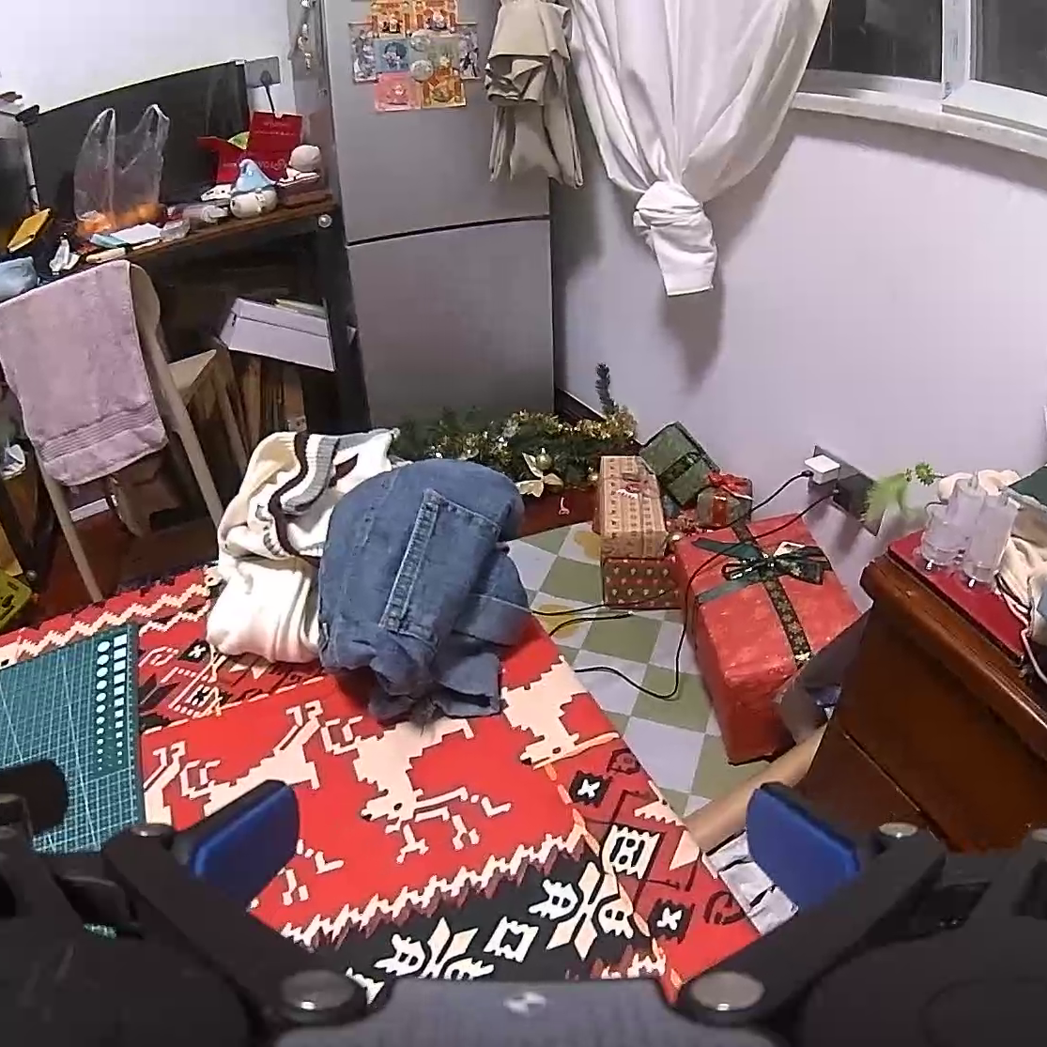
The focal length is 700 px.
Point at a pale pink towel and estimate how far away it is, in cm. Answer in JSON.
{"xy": [68, 345], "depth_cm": 92.0}
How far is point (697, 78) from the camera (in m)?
0.863
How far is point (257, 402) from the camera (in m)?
1.526
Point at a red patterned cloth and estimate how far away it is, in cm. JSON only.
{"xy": [515, 845], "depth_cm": 41.1}
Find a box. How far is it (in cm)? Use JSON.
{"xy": [766, 599], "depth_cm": 98.6}
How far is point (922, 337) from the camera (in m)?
0.838
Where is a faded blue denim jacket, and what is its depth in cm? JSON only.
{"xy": [422, 591], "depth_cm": 47.7}
